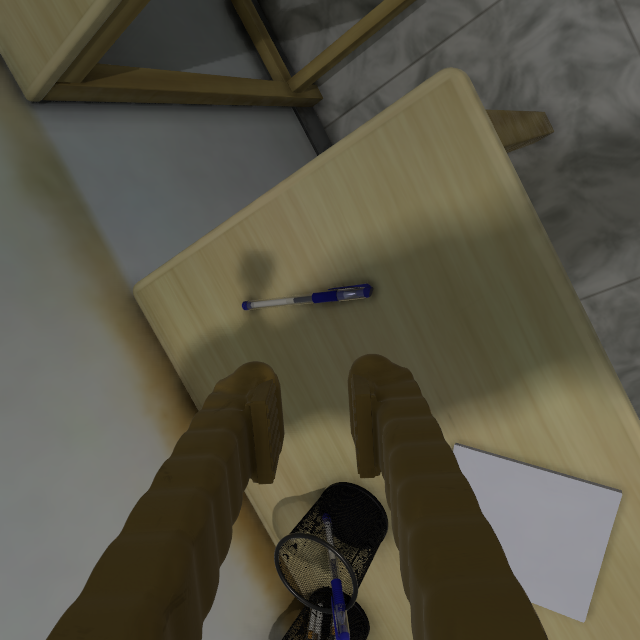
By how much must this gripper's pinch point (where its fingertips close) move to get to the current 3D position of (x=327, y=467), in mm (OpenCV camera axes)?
(10, 128, 375)

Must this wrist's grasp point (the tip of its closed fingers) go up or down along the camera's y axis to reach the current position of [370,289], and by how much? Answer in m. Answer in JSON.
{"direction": "up", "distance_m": 0.066}

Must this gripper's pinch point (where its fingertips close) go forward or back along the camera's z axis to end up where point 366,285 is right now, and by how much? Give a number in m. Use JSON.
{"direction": "forward", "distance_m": 0.272}

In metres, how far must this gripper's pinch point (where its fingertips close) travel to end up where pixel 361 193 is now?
0.297

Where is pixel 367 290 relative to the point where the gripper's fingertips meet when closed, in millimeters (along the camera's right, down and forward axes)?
(46, -65, 270)

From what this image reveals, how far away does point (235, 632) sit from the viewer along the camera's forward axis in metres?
0.614

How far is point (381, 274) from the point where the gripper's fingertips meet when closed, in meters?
0.287

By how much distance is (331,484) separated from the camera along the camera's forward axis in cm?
61.0

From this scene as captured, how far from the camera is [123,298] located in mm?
664

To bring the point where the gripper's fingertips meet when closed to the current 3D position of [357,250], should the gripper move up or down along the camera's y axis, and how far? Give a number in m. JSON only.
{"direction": "up", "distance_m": 0.102}

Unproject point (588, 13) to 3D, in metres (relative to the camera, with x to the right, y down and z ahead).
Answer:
(0.484, -0.553, 0.974)

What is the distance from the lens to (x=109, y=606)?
95 mm

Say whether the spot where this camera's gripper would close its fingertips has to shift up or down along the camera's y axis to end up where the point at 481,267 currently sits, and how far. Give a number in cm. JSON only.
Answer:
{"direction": "up", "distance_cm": 8.2}

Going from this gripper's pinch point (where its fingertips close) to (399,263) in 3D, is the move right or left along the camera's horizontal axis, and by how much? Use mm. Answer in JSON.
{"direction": "right", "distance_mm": 74}

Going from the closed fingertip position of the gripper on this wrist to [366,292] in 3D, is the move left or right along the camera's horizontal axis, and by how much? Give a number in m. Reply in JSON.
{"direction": "right", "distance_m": 0.045}

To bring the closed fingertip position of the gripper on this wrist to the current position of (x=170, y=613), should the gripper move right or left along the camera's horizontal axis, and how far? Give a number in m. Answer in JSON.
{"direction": "left", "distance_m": 0.026}

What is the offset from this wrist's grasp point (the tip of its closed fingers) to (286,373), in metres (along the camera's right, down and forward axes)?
(-0.035, 0.021, 0.359)
